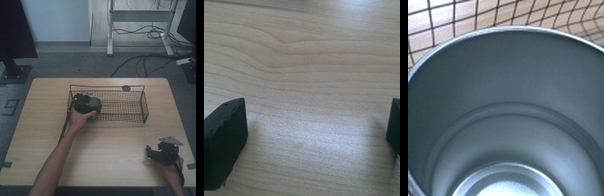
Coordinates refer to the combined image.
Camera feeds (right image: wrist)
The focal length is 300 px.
I want to know how far pixel (x=467, y=50) is from the camera.
[1] 4.8 cm
[2] 6.8 cm
[3] 9.8 cm
[4] 14.0 cm
Answer:
3
Hey, which is nearer the camera, pixel (x=519, y=31) or pixel (x=552, y=15)?
[1] pixel (x=519, y=31)
[2] pixel (x=552, y=15)
Answer:
1
Find the distance between pixel (x=501, y=94) and the camera.
[1] 23.5 cm
[2] 47.8 cm
[3] 5.7 cm
[4] 11.6 cm
Answer:
4
Quick one: depth of pixel (x=479, y=10)?
[1] 24.6 cm
[2] 12.0 cm
Answer:
1
how far is it pixel (x=479, y=10) to pixel (x=519, y=31)
[1] 15.4 cm
[2] 27.0 cm
Answer:
1
